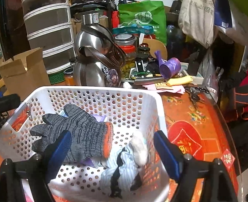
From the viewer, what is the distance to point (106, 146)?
16.9cm

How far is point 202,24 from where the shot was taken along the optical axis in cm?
42.8

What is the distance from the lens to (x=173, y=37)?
0.831m

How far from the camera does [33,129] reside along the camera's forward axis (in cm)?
20.2

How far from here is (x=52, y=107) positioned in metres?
0.296

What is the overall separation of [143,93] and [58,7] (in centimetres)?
49.4

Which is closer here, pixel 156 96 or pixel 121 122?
pixel 156 96

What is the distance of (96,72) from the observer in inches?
12.68

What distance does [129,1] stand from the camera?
0.854 metres

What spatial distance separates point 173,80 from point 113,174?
1.308ft

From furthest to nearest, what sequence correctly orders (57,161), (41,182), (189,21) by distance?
(189,21), (57,161), (41,182)

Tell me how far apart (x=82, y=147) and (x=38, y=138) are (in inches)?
7.09

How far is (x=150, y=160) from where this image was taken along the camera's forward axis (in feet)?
0.593

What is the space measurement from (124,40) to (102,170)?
44.2 centimetres

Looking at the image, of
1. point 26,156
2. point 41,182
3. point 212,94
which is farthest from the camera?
point 212,94

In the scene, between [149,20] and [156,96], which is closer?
[156,96]

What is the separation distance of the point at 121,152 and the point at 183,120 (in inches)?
9.29

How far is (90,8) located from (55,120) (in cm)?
80.6

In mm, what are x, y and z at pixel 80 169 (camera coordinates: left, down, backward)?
(89, 148, -213)

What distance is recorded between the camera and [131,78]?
465 mm

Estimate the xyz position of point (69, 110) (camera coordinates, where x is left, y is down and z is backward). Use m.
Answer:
(0.110, 0.019, -0.227)

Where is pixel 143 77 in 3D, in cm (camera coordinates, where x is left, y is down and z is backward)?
(-7.7, -9.1, -45.3)

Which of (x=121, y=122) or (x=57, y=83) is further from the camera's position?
(x=57, y=83)
